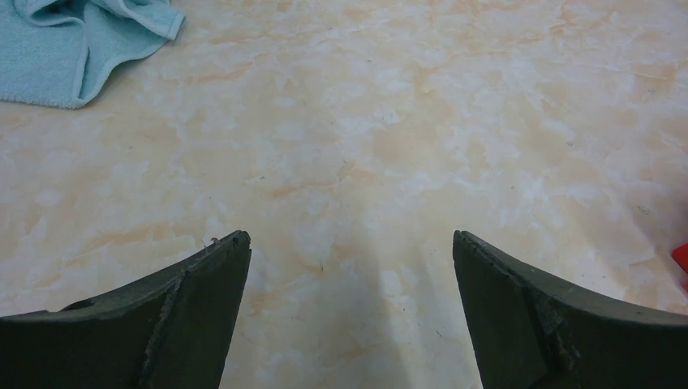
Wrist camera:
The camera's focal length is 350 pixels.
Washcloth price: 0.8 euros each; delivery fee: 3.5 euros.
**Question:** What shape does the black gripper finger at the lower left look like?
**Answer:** A wedge with a rounded tip

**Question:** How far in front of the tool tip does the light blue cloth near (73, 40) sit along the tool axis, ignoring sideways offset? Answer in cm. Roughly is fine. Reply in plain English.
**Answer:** Around 21 cm forward.

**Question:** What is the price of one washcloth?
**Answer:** 0.8 euros

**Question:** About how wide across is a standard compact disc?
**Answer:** About 12 cm

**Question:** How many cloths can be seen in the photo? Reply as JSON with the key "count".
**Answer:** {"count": 1}

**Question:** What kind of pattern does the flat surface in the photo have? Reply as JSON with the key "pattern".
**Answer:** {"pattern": "marbled"}

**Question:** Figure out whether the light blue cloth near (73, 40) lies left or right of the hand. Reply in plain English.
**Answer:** Left.

